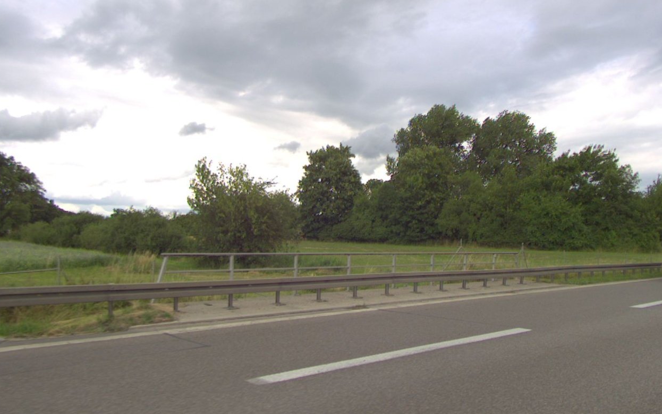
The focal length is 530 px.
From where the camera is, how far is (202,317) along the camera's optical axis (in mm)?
10164

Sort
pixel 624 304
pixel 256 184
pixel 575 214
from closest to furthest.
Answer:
pixel 624 304 < pixel 256 184 < pixel 575 214

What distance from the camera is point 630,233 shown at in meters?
70.2

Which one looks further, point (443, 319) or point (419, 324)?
point (443, 319)

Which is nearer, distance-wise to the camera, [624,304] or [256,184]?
[624,304]

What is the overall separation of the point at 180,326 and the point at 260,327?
148 cm

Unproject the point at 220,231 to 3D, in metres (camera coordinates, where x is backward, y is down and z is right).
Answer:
(-39.66, 1.82, -8.48)

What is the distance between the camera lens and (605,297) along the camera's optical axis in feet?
51.6

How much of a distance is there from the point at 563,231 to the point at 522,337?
69733mm

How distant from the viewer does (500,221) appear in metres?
79.2

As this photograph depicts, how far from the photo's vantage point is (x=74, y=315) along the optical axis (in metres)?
11.6

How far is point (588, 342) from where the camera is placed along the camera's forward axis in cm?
841

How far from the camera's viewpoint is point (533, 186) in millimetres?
78101

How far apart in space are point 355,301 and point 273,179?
1227 inches

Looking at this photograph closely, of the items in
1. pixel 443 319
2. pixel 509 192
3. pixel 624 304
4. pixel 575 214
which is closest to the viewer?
pixel 443 319

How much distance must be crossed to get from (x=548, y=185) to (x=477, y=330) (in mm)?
76309

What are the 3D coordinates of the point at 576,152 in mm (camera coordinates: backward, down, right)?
(-79728, -7545, 35500)

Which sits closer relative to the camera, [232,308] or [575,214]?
[232,308]

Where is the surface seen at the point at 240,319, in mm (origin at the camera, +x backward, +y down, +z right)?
(-10371, 2169, -1813)

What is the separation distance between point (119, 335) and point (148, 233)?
4816 centimetres

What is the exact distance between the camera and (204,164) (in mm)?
40039

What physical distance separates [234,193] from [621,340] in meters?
33.0

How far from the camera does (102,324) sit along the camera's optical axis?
362 inches
